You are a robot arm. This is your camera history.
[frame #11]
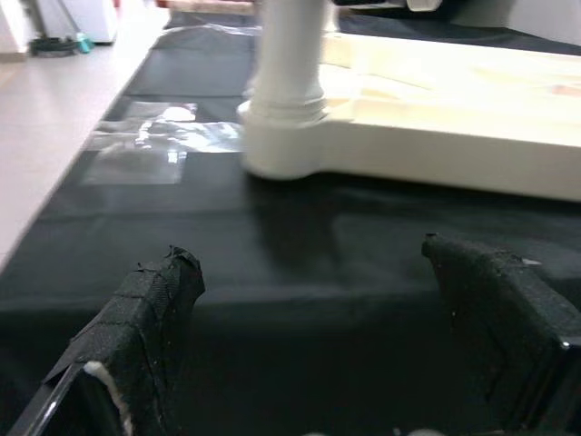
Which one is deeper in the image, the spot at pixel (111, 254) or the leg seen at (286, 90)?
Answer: The more distant is the leg seen at (286, 90).
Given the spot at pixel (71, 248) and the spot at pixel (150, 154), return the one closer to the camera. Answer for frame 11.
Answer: The spot at pixel (71, 248) is closest.
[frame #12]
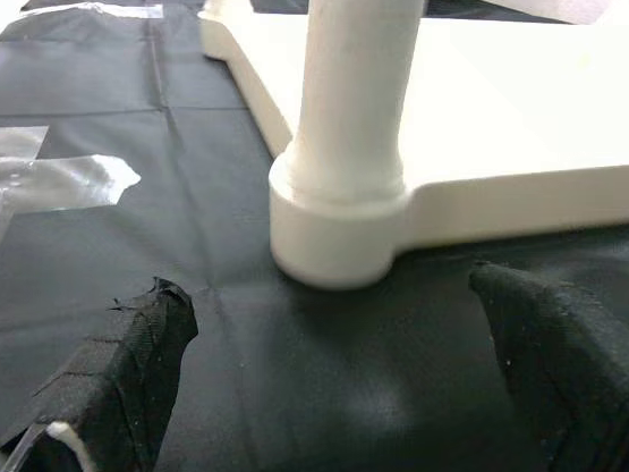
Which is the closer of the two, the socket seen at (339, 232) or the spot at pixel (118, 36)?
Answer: The nearer one is the socket seen at (339, 232).
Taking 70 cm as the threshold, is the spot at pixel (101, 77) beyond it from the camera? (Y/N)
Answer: N.
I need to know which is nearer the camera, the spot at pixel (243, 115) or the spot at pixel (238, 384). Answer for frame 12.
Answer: That's the spot at pixel (238, 384).
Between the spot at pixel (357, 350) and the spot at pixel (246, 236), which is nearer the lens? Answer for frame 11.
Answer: The spot at pixel (357, 350) is nearer the lens.
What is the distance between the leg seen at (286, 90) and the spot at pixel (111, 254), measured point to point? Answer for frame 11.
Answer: approx 13.8 cm
